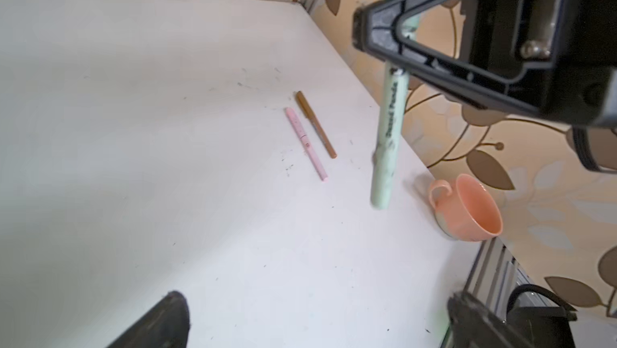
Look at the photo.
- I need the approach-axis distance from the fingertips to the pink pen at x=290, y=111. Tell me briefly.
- Estimated 0.401 meters.
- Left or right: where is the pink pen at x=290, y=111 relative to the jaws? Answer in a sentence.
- That's left.
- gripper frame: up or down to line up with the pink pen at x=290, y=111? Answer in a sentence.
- It's down in the gripper's frame.
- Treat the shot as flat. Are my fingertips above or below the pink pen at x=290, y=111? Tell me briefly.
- The fingertips appear below the pink pen at x=290, y=111 in the shot.
